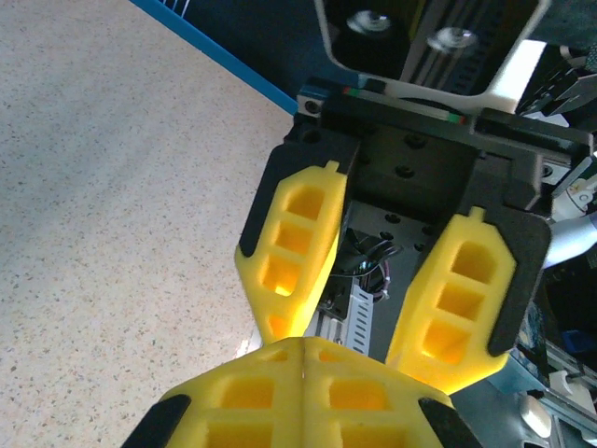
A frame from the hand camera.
farther from camera: the spot at x=495, y=435 or the spot at x=458, y=376? Reply in plain English.

The spot at x=495, y=435 is more distant.

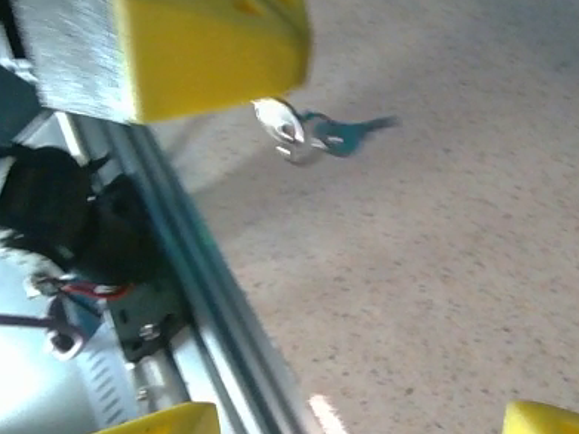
farther from camera: the spot at x=205, y=119 or the spot at x=6, y=37? Reply in plain English.

The spot at x=205, y=119 is more distant.

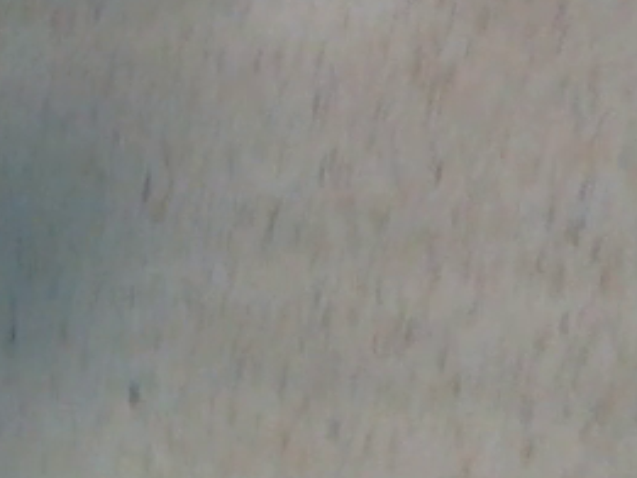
farther from camera: the spot at x=543, y=23 or the spot at x=64, y=474? Reply in plain English.

The spot at x=64, y=474 is more distant.

